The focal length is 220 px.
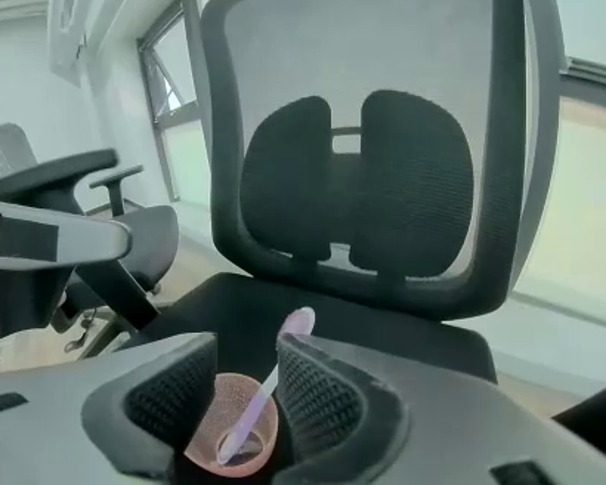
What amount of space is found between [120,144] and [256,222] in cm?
238.4

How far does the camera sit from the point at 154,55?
4.269ft

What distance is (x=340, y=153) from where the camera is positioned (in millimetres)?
283

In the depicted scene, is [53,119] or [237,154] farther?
[53,119]

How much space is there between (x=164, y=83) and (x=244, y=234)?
6.591 feet

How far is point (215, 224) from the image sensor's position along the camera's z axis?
38.6 centimetres

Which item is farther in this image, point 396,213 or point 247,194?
point 247,194

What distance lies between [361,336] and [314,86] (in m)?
0.362

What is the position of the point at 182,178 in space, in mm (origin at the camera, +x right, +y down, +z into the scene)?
(-1134, -616, 1856)

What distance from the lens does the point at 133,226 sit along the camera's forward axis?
62.4 centimetres

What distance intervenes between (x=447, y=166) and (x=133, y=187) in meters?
2.625

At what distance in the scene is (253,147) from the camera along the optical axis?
32.3 centimetres

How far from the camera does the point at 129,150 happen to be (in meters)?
1.585

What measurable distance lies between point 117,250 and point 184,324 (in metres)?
0.254

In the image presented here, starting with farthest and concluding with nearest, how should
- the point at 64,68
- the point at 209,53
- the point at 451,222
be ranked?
the point at 64,68
the point at 209,53
the point at 451,222

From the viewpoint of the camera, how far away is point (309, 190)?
1.032ft

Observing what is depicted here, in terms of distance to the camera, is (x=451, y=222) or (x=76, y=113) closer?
(x=451, y=222)

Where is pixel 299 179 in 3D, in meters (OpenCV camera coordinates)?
(-0.004, -0.090, 0.314)

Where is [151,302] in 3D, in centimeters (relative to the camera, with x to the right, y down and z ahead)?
(-25.2, 10.9, 31.9)

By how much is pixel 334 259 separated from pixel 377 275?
0.233ft

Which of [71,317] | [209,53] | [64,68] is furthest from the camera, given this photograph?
[64,68]

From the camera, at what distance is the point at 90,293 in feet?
1.173

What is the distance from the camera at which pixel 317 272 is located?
39.4cm
